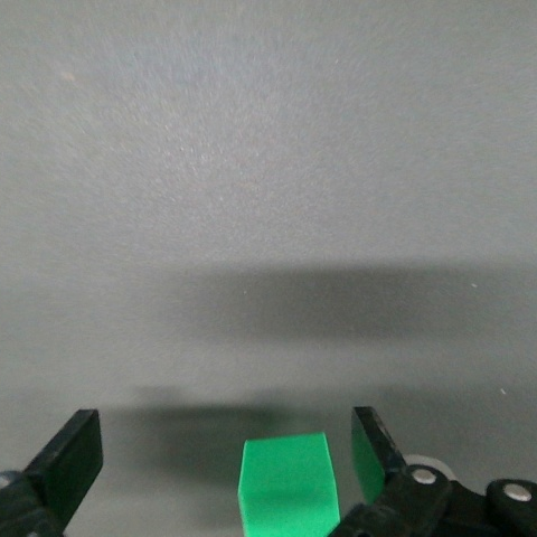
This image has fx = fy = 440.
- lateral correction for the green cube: Right.
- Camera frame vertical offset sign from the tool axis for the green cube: Down.
